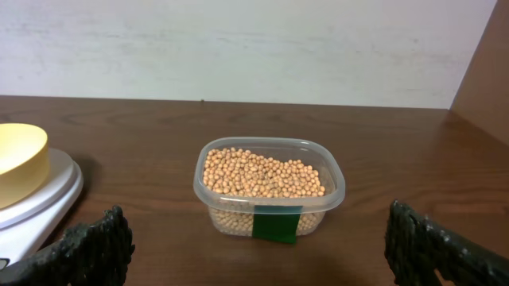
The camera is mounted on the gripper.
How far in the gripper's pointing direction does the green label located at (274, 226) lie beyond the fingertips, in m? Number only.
0.136

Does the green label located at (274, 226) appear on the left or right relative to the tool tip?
right

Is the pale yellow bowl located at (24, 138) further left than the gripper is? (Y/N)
Y

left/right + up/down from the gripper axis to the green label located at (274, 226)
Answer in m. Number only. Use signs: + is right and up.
(0.023, -0.121)

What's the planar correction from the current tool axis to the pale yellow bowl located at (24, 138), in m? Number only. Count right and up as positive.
(-0.270, -0.051)

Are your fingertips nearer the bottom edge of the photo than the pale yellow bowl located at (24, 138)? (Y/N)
Y

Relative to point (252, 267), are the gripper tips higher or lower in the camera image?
higher

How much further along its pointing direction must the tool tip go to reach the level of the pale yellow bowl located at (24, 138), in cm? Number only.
20.2

